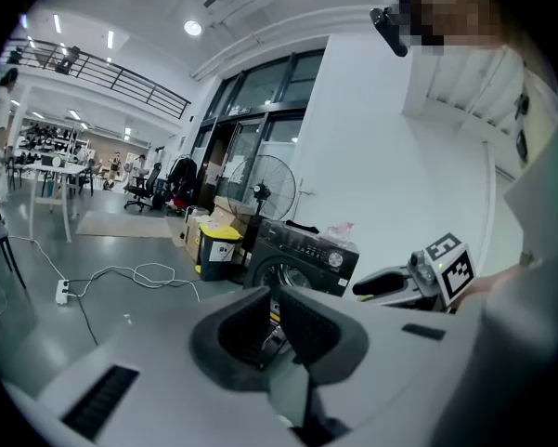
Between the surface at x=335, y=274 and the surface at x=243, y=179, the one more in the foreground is the surface at x=335, y=274.
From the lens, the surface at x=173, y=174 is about 265 centimetres away.
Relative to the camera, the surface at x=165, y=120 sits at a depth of 310 centimetres.
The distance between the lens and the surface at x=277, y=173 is 167 centimetres.
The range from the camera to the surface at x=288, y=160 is 203 centimetres.
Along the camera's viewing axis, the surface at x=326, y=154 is 144 centimetres out.
